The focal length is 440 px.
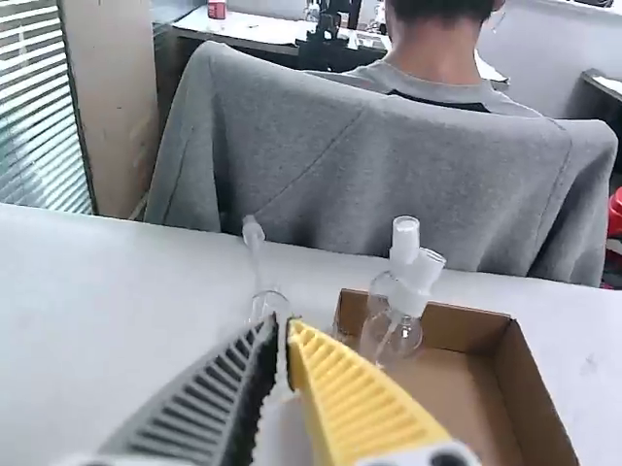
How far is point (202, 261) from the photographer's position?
453 mm

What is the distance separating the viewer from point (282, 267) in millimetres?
463

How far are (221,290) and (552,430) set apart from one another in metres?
0.292

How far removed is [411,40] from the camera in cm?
52.9

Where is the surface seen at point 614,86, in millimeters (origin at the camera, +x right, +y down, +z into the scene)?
(1182, -578, 1712)

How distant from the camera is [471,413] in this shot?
1.153ft

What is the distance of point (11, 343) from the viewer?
34.7 centimetres

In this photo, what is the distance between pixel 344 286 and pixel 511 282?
0.650ft

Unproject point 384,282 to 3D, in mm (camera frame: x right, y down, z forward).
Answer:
(48, 33, 294)

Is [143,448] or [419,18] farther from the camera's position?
[419,18]

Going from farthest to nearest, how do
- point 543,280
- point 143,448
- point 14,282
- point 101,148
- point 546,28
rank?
point 546,28
point 101,148
point 543,280
point 14,282
point 143,448

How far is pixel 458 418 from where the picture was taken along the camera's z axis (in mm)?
345

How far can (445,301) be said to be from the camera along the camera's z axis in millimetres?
462

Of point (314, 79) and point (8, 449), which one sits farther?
point (314, 79)

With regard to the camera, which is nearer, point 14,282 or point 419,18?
point 14,282

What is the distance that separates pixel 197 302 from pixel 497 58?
205.0 centimetres

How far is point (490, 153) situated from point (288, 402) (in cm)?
31.1

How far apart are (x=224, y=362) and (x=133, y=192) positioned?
122.7cm

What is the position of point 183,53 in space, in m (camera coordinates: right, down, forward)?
(-0.450, -0.629, 1.534)

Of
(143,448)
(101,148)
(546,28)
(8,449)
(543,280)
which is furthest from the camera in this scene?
(546,28)

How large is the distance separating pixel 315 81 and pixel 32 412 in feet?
1.180

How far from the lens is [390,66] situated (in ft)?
1.727

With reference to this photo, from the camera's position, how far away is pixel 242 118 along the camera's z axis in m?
0.462
